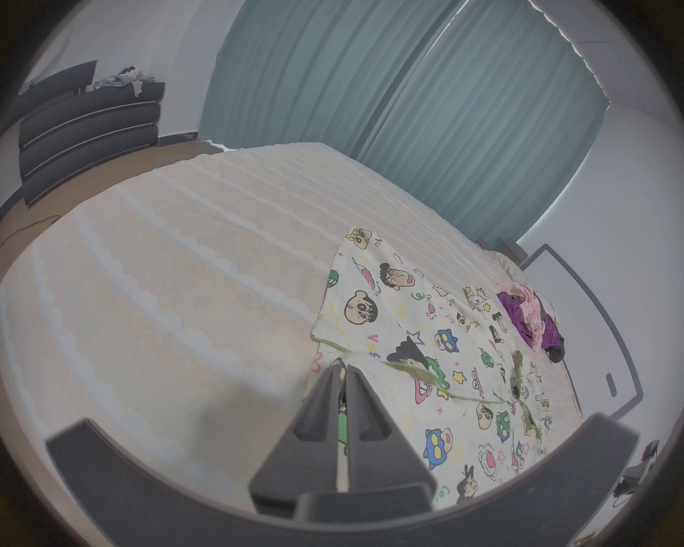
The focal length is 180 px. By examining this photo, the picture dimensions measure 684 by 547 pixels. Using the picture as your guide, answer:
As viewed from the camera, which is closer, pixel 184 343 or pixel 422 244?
pixel 184 343

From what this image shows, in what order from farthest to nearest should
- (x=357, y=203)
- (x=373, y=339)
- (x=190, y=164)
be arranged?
(x=357, y=203)
(x=190, y=164)
(x=373, y=339)

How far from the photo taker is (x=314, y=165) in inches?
22.39

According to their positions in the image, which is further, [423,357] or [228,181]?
[228,181]

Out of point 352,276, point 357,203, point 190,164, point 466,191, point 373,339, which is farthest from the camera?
point 466,191

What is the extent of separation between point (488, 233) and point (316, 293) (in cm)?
202.3

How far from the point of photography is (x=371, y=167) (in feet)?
4.45

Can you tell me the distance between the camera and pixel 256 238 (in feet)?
0.72

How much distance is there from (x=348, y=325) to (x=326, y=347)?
0.04 meters

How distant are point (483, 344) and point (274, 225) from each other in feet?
1.41

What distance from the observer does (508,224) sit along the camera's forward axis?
4.578 ft

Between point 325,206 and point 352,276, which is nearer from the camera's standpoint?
point 352,276

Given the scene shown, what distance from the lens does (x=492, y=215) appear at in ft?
4.51

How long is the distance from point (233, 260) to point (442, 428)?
0.28m

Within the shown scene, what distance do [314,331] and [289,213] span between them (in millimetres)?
207

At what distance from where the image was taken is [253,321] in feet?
0.49

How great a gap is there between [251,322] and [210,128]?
7.287 feet

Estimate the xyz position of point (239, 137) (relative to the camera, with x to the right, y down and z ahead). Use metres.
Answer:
(-0.945, -1.269, 1.350)

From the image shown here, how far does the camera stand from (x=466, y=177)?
1.23 metres

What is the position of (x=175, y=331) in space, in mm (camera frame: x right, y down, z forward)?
(-128, 45, 109)

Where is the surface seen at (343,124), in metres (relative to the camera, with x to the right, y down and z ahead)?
(0.023, -1.147, 1.185)

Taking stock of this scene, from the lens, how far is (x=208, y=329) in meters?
0.12

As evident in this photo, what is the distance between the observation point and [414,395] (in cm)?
14.9
